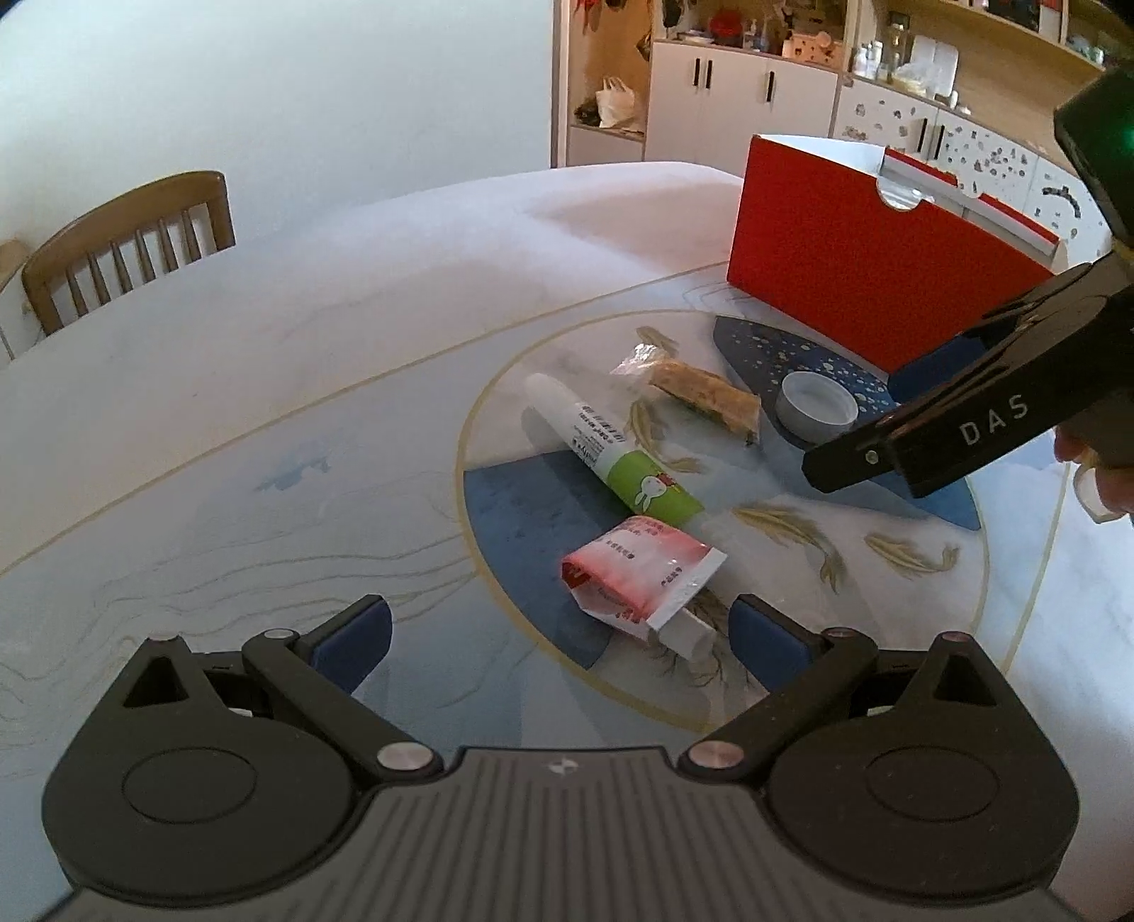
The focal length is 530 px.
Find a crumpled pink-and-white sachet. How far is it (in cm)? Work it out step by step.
Location: (638, 575)
Edge pixels: (625, 632), (671, 527)
Apparent size = sqrt((671 - 625)^2 + (632 - 527)^2) = 115 px
True size ≈ 3.3 cm
Distance from the camera = focal length * true size / apparent size = 530 * 3.3 / 115 = 15.2 cm
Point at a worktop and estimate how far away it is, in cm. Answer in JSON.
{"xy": [284, 341], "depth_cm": 27.2}
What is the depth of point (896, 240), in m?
0.226
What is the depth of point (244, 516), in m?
0.184
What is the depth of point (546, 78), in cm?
106.5
